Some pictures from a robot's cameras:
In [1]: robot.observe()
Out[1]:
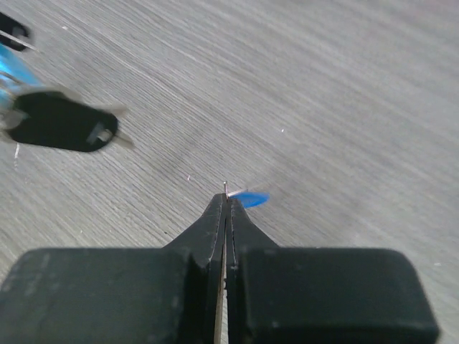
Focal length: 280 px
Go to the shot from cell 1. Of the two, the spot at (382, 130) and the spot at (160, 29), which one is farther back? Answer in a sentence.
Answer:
I think the spot at (160, 29).
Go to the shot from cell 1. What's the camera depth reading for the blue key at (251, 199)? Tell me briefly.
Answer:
Roughly 21.7 centimetres from the viewpoint.
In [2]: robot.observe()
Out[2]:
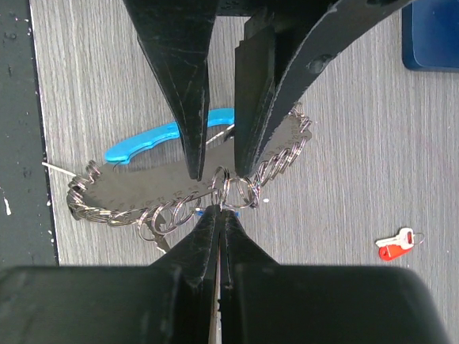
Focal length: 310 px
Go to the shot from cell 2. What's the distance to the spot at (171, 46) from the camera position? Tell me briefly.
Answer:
Somewhere near 8.8 centimetres.
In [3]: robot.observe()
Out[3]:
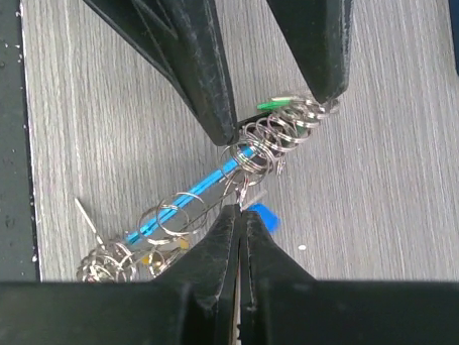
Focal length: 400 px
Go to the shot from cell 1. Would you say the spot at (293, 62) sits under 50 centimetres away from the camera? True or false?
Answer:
True
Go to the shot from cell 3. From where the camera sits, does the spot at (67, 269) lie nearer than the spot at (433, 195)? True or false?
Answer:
True
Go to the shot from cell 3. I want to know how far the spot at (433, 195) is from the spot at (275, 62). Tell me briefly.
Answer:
Around 18.2 centimetres.
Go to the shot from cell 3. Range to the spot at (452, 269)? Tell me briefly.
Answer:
Maybe 34.2 centimetres.
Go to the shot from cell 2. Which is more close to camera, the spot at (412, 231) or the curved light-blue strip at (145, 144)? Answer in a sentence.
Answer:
That's the curved light-blue strip at (145, 144).
